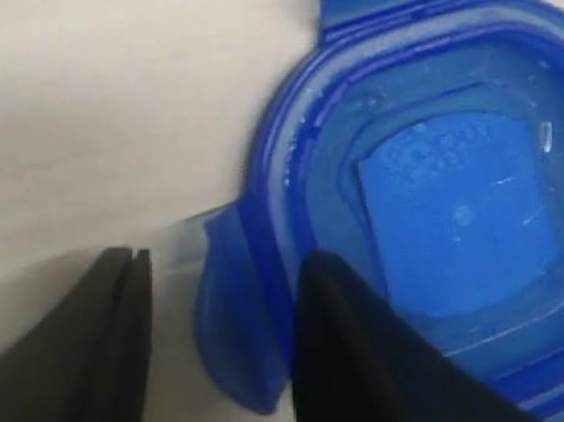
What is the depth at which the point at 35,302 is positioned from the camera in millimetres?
128

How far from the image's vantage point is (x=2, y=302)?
127 millimetres

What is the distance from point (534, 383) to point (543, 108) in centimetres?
5.4

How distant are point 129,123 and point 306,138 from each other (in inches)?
1.26

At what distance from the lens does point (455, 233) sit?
149 millimetres

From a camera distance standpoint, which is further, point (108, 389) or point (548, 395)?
point (548, 395)

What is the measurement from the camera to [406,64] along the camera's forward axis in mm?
142

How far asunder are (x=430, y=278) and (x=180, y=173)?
5.2 centimetres

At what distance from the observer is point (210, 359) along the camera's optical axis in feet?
0.434

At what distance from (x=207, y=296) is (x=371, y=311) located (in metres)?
0.042

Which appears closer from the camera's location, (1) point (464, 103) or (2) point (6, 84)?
(2) point (6, 84)

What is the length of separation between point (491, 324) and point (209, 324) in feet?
0.186

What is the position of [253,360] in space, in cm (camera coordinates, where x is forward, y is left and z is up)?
(13.5, 0.5, -2.6)

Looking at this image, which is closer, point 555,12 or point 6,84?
point 6,84

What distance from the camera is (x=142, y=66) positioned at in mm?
131

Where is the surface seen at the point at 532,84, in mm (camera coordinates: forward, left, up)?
(152, -50, 25)

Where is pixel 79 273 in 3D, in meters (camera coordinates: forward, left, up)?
(0.130, 0.035, -0.011)

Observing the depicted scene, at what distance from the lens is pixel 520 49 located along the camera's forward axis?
149mm

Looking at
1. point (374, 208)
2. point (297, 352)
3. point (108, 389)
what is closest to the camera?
point (108, 389)

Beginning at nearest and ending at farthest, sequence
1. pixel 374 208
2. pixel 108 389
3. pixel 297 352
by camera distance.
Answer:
pixel 108 389 < pixel 297 352 < pixel 374 208

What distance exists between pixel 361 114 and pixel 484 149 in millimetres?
27

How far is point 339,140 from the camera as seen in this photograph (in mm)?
141

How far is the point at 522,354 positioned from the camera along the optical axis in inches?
6.03
